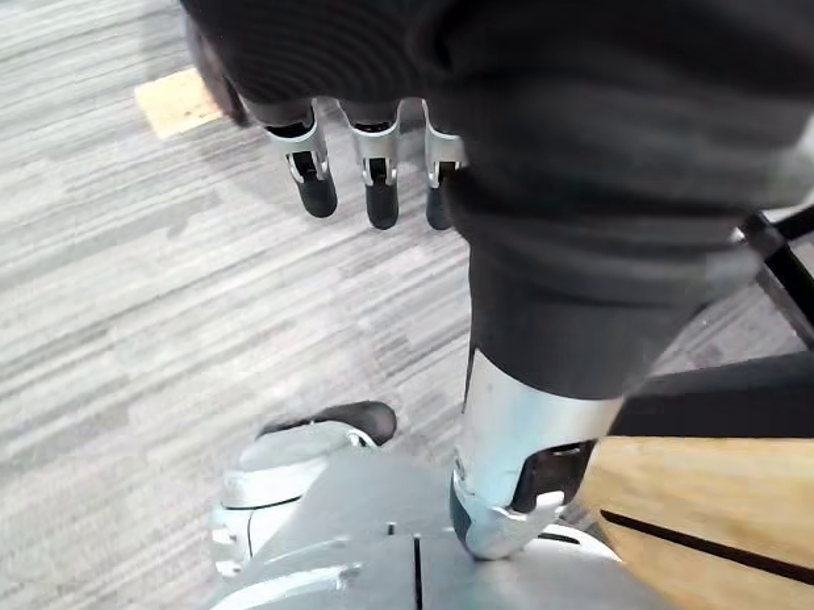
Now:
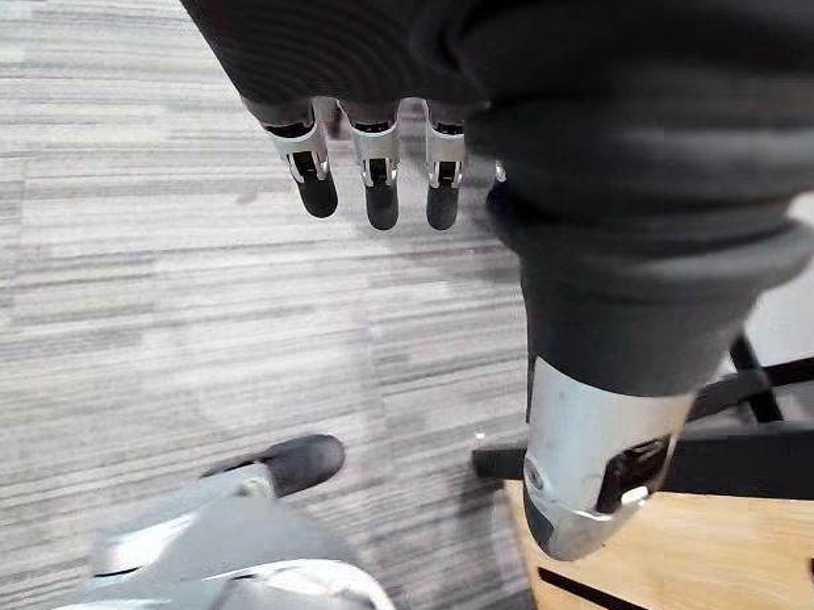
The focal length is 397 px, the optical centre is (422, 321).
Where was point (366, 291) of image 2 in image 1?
[339, 285]
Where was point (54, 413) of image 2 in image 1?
[74, 521]
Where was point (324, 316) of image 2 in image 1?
[305, 327]
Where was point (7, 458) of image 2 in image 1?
[48, 579]
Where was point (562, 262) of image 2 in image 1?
on the gripper
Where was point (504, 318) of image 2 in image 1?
hidden
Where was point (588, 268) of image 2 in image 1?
on the gripper
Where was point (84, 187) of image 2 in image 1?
[2, 279]
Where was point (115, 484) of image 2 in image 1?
[163, 566]
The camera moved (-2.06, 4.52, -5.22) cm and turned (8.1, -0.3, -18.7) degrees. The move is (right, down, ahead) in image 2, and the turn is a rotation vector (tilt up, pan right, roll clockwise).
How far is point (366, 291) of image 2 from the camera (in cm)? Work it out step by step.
Same point in image 1: (339, 285)
Lens distortion: small
Without the rotation = (339, 285) rotated by (-8.1, 0.3, 18.7) degrees = (348, 316)
Parallax in y = 316 − 291 = 25 px
Pixels from centre = 316 − 321 = -5 px
Depth = (focal length × move down − pixels from centre × move ahead) ÷ parallax = (397 × 4.52 − (-5) × (-5.22)) ÷ 25 = (1794.44 − 26.1) ÷ 25 = 1768.34 ÷ 25 = 70.7 cm
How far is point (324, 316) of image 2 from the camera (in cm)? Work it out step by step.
Same point in image 1: (305, 327)
Lens distortion: small
Without the rotation = (305, 327) rotated by (-8.1, 0.3, 18.7) degrees = (302, 345)
Parallax in y = 345 − 316 = 29 px
Pixels from centre = 345 − 321 = 24 px
Depth = (focal length × move down − pixels from centre × move ahead) ÷ parallax = (397 × 4.52 − 24 × (-5.22)) ÷ 29 = (1794.44 − (-125.28)) ÷ 29 = 1919.72 ÷ 29 = 66.2 cm
